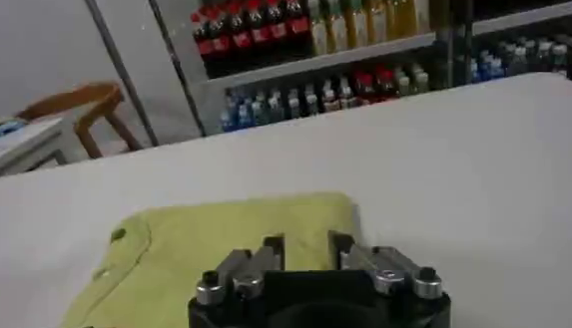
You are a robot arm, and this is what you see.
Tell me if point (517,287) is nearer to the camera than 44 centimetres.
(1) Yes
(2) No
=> 1
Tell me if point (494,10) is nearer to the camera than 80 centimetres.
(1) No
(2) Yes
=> 1
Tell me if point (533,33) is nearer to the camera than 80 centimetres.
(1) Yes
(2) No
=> 2
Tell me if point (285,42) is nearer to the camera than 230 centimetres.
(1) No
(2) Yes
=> 2
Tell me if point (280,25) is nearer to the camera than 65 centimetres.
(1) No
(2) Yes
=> 1
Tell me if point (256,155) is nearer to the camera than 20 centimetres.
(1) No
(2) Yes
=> 1
